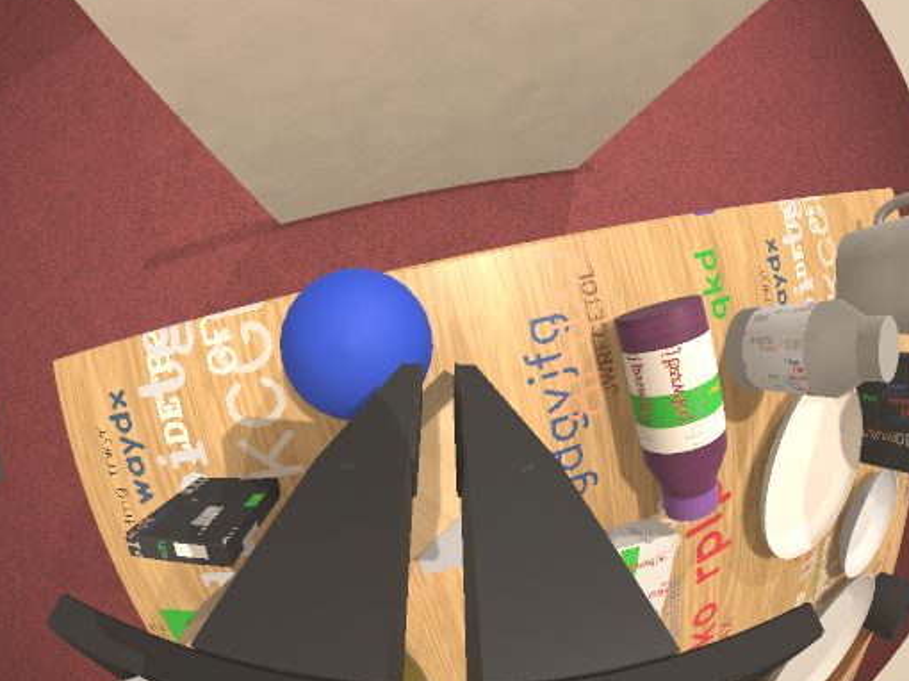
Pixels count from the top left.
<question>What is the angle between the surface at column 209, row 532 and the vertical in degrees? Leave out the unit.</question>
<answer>0</answer>
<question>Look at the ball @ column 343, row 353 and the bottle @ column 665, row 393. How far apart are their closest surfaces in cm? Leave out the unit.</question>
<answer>8.4</answer>
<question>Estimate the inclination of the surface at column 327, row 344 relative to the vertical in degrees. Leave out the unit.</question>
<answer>77</answer>
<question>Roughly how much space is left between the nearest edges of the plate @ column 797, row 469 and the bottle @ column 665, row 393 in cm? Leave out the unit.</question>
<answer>5.8</answer>
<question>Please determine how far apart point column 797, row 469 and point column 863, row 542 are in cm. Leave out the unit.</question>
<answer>21.2</answer>
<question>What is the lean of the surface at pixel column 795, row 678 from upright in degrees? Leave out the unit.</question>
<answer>89</answer>
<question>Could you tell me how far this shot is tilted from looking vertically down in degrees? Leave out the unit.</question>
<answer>8</answer>
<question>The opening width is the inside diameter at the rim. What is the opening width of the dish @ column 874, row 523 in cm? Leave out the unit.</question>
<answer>10.8</answer>
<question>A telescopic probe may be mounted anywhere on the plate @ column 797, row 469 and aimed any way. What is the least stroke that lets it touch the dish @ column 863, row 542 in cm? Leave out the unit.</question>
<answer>3.7</answer>
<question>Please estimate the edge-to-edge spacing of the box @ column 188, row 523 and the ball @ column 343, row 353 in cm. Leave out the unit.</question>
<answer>4.7</answer>
